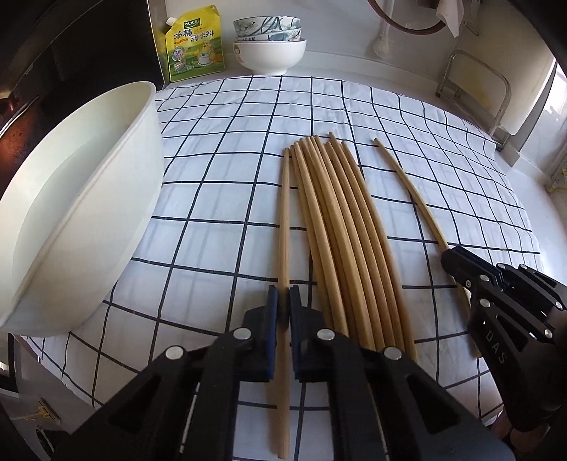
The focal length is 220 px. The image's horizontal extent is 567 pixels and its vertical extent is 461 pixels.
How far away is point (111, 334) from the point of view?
0.106 m

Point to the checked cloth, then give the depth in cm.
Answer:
(220, 199), 16.5 cm

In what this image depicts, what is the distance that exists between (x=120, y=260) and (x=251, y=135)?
6.75 inches

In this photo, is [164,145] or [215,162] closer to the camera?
[215,162]

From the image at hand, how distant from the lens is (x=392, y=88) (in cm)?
34.4

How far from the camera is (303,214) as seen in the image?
158 mm

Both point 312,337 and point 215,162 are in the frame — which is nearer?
point 312,337

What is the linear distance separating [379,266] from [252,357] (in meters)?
0.103

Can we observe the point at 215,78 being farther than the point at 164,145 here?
Yes

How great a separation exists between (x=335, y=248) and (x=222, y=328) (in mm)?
87

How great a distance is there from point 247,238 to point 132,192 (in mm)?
84

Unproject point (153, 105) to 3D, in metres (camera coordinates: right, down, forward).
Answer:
(-0.094, -0.095, 0.114)

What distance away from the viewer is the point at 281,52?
0.859 ft

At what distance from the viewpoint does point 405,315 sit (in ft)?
0.383

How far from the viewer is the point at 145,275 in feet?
0.430

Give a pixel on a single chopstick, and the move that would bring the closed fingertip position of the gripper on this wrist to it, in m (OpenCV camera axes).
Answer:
(284, 227), offset (0.001, -0.042, 0.019)

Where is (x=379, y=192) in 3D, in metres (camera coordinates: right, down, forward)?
(0.083, -0.040, 0.173)

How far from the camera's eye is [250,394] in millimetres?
97

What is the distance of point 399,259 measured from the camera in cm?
14.2
